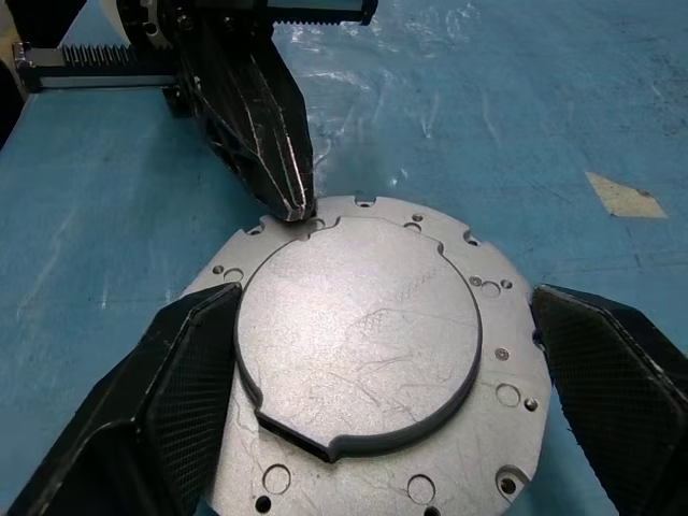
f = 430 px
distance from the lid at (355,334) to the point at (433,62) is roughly 8 inches
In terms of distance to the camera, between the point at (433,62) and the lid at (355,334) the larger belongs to the point at (433,62).
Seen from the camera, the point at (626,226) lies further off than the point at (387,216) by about 2 inches.
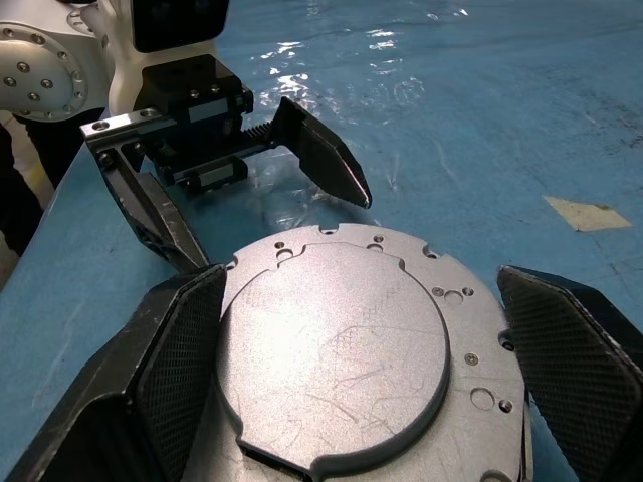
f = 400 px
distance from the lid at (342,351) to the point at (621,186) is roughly 7 inches
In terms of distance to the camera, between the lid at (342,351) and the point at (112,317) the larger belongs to the point at (112,317).
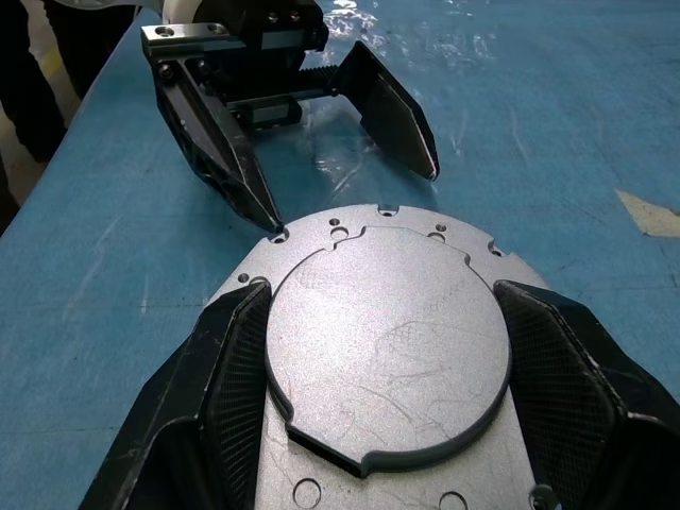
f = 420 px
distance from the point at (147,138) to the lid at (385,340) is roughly 7 inches
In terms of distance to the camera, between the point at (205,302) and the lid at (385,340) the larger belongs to the point at (205,302).
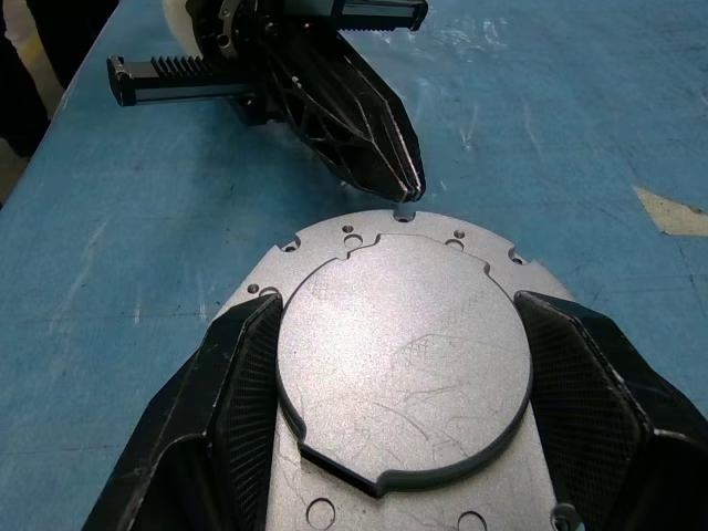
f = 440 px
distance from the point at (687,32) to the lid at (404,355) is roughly 13 inches
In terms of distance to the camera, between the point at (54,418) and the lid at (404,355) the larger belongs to the point at (54,418).
